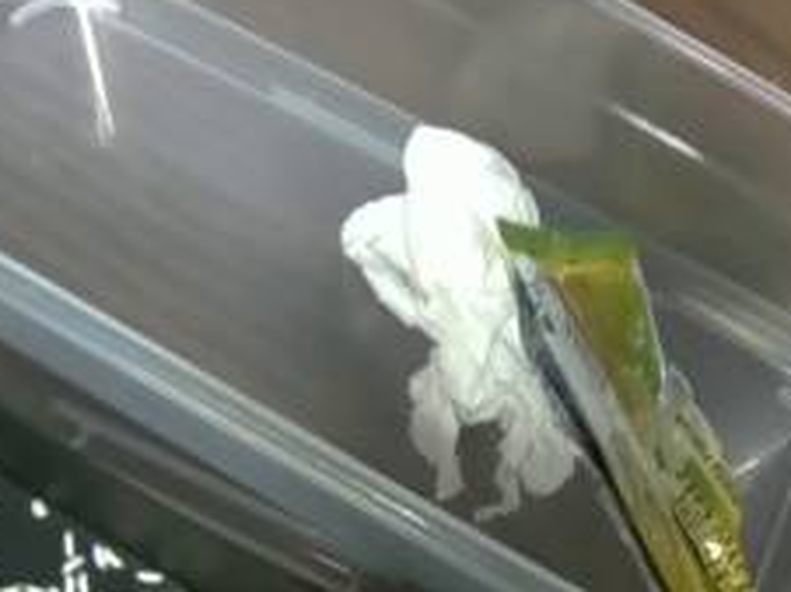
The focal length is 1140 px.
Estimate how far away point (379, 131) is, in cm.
36.0
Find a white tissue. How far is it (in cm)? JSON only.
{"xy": [421, 246], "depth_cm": 31.2}
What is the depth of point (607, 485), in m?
0.299
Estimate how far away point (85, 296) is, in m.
0.326
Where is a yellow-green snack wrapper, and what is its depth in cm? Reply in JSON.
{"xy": [579, 281], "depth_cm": 31.1}
